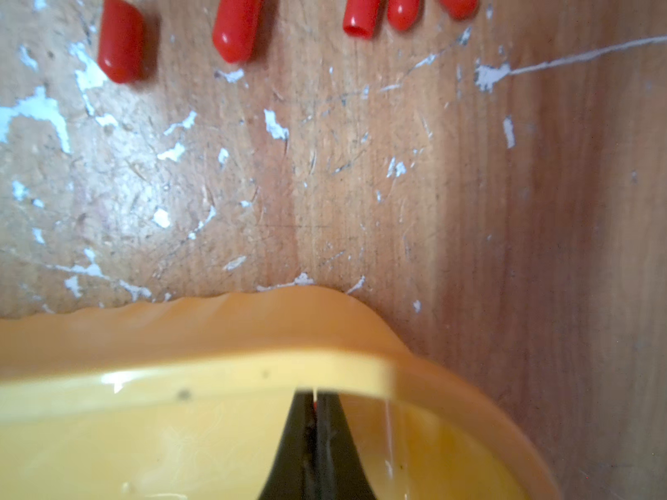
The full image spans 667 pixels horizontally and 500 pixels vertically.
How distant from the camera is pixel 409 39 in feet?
0.311

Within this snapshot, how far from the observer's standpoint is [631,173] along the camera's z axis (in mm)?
111

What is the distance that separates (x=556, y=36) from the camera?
0.326ft

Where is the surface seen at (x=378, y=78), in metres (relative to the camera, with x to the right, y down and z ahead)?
(0.015, -0.055, 0.096)

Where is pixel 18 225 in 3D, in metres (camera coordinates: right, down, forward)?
(-0.109, -0.008, 0.093)

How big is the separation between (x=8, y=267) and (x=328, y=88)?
0.126 m

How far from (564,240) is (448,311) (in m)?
0.052

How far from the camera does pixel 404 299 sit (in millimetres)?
111

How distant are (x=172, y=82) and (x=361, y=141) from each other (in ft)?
0.214

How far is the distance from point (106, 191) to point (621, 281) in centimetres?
20.0

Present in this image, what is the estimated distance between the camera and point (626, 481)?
138 millimetres

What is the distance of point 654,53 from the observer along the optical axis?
0.104m

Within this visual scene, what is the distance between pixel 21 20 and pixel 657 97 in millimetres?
218

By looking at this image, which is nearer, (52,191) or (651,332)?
(52,191)

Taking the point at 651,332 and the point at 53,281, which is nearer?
the point at 53,281

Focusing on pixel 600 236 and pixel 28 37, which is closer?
pixel 28 37

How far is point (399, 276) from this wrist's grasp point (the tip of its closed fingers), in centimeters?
5.1

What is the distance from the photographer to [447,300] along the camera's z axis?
113 mm

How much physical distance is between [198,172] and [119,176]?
0.086 feet

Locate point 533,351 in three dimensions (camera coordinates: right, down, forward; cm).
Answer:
(8.4, 4.0, 12.1)

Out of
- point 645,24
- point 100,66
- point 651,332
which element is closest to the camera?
point 100,66

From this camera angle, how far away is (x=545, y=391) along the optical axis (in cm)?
12.5

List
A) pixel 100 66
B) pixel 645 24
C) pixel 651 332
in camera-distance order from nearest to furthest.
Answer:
pixel 100 66 → pixel 645 24 → pixel 651 332

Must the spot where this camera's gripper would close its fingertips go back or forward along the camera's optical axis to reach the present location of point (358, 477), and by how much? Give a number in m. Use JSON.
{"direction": "back", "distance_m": 0.035}

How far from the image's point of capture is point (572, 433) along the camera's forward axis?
0.131 meters

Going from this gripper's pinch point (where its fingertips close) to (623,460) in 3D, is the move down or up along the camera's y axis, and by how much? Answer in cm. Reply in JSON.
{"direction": "down", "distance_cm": 4.2}

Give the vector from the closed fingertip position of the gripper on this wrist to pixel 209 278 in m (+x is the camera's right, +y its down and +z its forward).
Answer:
(-0.043, -0.040, 0.006)
